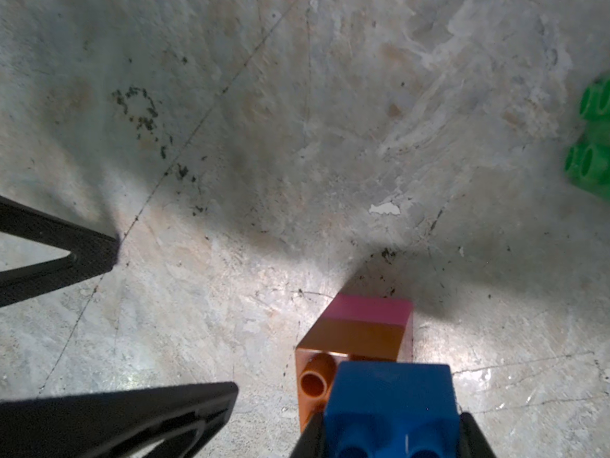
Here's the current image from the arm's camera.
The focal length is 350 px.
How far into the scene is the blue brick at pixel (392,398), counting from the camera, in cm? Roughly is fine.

About 8 centimetres from the camera.

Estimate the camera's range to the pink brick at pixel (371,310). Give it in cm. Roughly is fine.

I'd estimate 13 centimetres.

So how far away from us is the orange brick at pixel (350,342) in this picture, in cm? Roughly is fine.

Roughly 11 centimetres from the viewpoint.

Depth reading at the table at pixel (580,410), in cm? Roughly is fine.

11 centimetres.

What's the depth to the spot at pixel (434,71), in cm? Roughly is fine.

Depth: 11 centimetres.

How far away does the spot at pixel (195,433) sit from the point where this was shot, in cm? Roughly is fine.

Somewhere near 12 centimetres.

